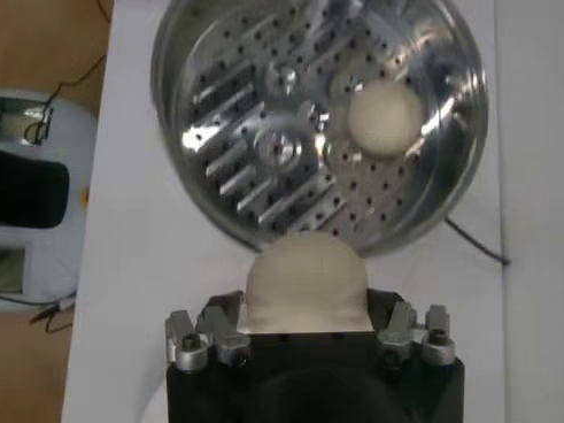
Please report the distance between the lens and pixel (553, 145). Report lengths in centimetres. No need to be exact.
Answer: Estimated at 51 centimetres.
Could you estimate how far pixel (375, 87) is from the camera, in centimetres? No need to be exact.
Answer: About 38 centimetres.
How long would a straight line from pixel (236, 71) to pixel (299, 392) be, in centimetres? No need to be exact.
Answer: Somewhere around 34 centimetres.
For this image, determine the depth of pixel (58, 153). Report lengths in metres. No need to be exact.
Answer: Looks like 1.02 metres.
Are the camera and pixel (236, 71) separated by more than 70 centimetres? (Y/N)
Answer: N
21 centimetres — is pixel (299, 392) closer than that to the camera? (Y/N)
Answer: Y
